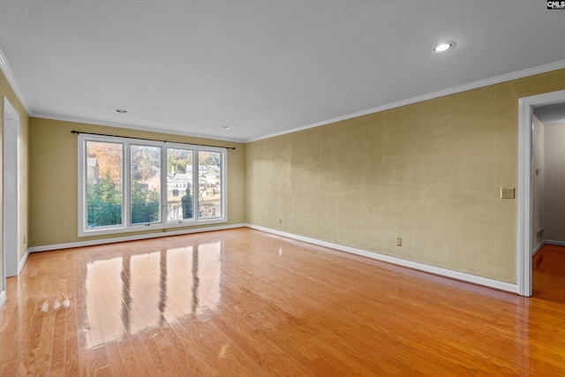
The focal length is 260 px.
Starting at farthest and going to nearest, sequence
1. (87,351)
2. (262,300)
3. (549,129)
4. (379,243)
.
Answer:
1. (549,129)
2. (379,243)
3. (262,300)
4. (87,351)

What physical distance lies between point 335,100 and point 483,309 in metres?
3.21

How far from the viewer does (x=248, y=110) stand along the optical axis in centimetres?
462

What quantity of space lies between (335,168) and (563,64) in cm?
319

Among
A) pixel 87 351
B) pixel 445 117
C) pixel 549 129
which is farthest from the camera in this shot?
pixel 549 129

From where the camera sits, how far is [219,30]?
219 centimetres

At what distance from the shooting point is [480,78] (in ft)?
10.4

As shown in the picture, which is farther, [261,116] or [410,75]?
[261,116]

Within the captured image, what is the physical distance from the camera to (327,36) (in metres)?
2.29

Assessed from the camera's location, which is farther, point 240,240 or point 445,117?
point 240,240

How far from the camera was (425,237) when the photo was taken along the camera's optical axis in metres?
3.82

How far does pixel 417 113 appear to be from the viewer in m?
3.91

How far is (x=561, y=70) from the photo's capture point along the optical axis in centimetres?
277

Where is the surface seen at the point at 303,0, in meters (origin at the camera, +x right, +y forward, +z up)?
(0.15, 1.83, 1.32)

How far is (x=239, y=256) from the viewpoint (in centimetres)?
461

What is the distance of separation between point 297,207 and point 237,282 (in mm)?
2872

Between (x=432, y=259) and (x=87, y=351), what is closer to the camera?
(x=87, y=351)

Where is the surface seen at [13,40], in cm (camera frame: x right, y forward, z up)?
(-242, 234, 133)

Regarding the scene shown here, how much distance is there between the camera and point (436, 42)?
238 centimetres

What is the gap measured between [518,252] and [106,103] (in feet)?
20.0

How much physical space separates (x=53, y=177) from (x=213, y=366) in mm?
5233

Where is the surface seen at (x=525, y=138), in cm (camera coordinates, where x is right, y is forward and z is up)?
(277, 296, 57)

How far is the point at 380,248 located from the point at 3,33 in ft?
16.9
